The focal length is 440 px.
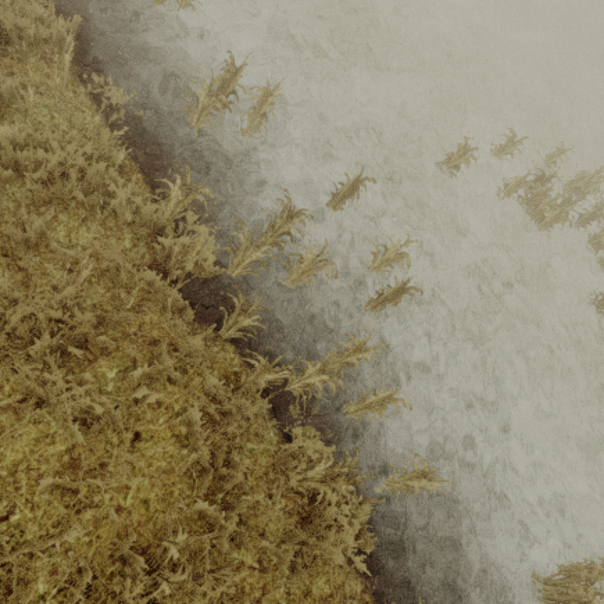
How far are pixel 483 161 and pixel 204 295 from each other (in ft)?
20.3

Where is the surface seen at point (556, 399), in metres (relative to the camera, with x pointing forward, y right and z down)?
(6.30, 3.69, 1.40)

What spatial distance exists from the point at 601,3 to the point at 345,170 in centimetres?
1708

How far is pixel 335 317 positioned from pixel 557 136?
8.36 meters

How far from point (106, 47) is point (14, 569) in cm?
462

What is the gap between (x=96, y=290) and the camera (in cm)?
368

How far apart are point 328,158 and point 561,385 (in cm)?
478

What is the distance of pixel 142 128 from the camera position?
448 cm

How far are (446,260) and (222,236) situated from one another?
3392mm

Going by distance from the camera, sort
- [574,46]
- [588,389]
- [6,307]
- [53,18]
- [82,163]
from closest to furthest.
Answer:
[6,307] → [82,163] → [53,18] → [588,389] → [574,46]

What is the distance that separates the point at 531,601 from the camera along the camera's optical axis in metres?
4.71

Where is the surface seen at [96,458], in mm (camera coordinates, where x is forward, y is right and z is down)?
(3291, -1455, 1112)

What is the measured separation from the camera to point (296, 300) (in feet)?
15.3

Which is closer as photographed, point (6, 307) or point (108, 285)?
point (6, 307)

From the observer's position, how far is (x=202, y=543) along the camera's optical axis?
11.2ft

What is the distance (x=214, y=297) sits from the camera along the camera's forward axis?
4179 millimetres

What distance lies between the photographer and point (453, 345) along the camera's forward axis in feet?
18.6

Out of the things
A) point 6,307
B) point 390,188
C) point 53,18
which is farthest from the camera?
point 390,188

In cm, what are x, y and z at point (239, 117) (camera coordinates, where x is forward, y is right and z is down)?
(527, -74, -221)

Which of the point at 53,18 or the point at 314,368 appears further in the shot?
the point at 53,18

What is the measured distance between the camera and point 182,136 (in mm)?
4712

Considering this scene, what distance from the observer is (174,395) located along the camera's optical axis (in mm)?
3682

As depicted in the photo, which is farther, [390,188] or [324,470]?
[390,188]
